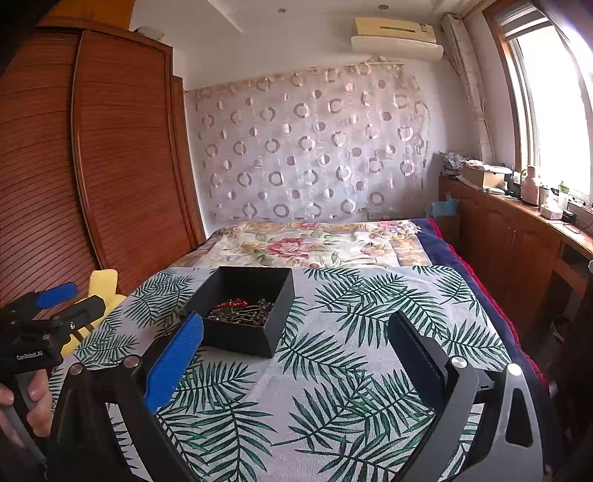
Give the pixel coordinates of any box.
column 244, row 333
